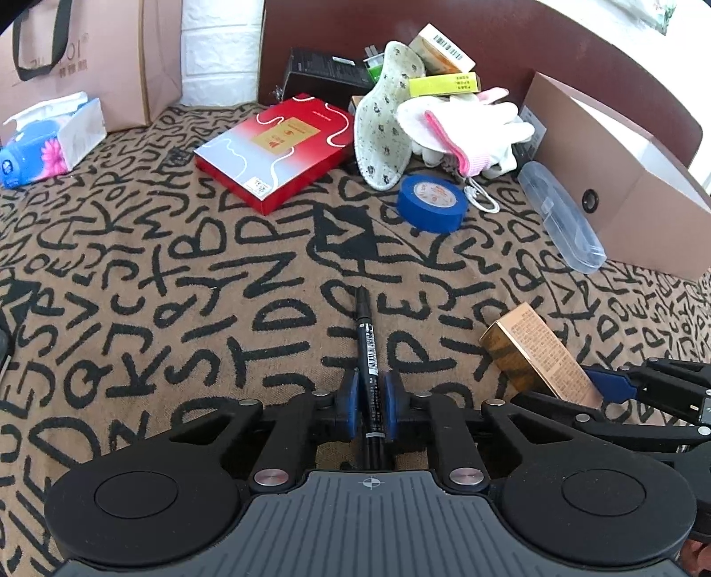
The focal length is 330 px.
So which is further, pixel (371, 254) or pixel (210, 88)? Format: JSON Answer: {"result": "pixel (210, 88)"}
How long would a straight line from pixel (340, 241) to pixel (380, 146) be? In inches, please. Format: JSON Answer: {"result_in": 4}
Which one is closer up, pixel (380, 146) or pixel (340, 241)? Format: JSON Answer: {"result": "pixel (340, 241)"}
how far away is pixel (139, 179) from the camera in this shot
In inches, please. Format: JSON Answer: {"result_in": 9}
Please verify whether the lens is less than 1.4 in from pixel (473, 452). Format: JSON Answer: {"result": false}
